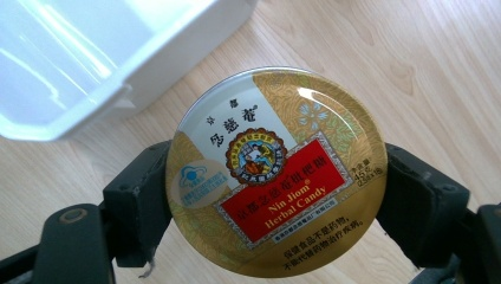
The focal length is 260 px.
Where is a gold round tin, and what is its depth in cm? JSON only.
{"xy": [275, 179], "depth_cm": 6.9}
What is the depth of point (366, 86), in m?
0.26
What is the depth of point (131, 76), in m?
0.11
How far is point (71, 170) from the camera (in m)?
0.23
